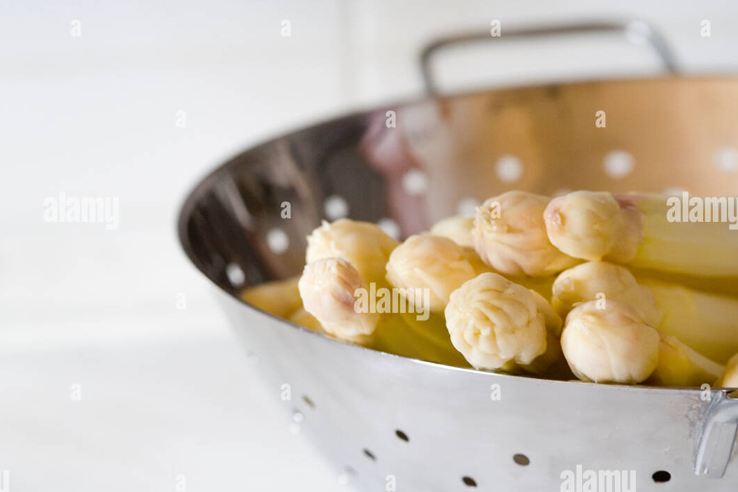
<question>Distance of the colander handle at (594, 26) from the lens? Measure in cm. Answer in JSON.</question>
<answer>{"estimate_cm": 45.4}</answer>
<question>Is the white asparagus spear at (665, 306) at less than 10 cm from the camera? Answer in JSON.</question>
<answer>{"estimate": false}</answer>
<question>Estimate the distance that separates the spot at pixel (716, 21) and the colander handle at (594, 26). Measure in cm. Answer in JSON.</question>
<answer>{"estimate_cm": 11.4}</answer>
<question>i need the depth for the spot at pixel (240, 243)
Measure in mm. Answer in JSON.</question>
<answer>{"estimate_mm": 392}</answer>
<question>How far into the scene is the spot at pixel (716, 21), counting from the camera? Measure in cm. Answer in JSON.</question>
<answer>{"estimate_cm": 54.8}</answer>
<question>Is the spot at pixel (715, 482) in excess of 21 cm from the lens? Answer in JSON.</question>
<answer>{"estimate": true}</answer>
